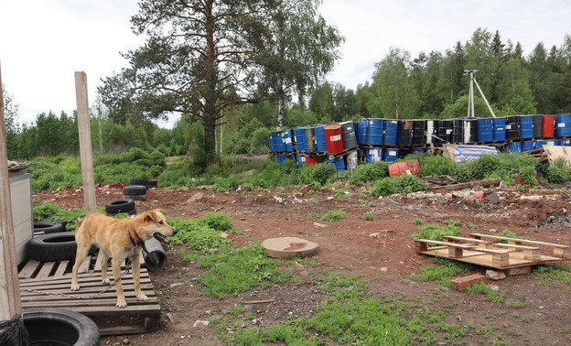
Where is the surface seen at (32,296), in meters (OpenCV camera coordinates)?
(-2.90, 1.41, 4.51)

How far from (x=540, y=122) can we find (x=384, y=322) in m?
19.8

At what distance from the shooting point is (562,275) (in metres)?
5.56

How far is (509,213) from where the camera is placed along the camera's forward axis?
9.99 m

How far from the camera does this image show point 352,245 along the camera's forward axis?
7.56 meters

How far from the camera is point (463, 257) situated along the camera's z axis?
6082mm

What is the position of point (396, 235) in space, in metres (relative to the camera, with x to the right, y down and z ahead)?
(2.31, 1.30, 8.15)

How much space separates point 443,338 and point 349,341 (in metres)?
0.99

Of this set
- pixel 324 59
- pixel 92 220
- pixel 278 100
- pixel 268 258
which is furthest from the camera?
pixel 324 59

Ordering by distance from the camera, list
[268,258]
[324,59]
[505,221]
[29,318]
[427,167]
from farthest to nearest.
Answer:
[324,59] > [427,167] > [505,221] > [268,258] > [29,318]

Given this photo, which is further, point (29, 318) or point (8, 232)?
point (29, 318)

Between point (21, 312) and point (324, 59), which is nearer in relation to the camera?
point (21, 312)

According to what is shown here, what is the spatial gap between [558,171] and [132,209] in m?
14.8

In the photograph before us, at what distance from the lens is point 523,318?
4.41 meters

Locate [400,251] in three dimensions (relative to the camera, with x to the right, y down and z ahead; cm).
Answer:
(208, 142, 712)

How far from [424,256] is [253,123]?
3816 cm

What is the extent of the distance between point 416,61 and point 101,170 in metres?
59.3

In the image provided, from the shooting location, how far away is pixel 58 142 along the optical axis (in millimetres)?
43531

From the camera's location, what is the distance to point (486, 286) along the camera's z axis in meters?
5.23

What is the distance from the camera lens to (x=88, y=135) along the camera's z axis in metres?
6.52

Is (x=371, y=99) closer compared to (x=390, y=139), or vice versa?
(x=390, y=139)

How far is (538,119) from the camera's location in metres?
19.7

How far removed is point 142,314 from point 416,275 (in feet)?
12.6
